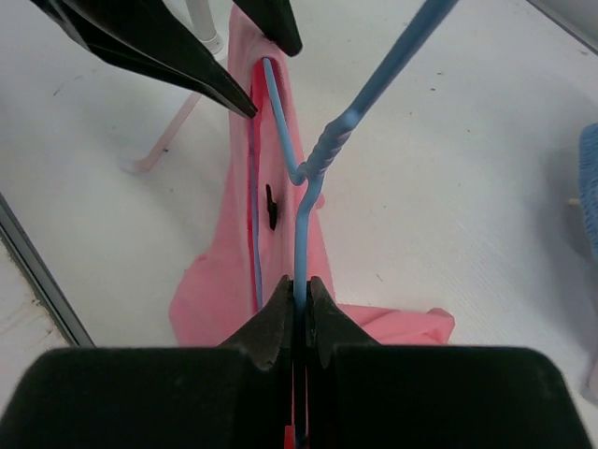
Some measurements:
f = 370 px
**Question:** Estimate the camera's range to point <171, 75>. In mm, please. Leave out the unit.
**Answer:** 173

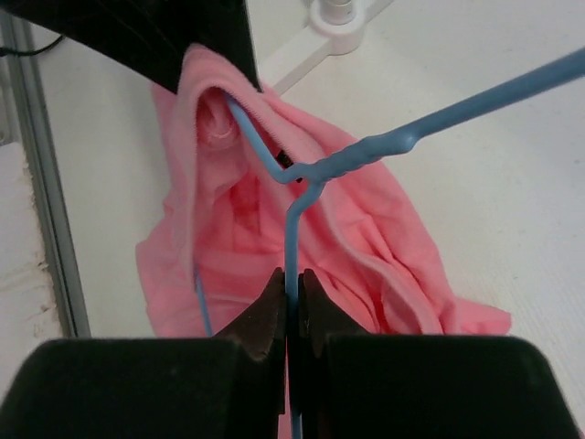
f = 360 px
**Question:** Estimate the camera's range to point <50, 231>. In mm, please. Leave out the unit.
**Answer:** 308

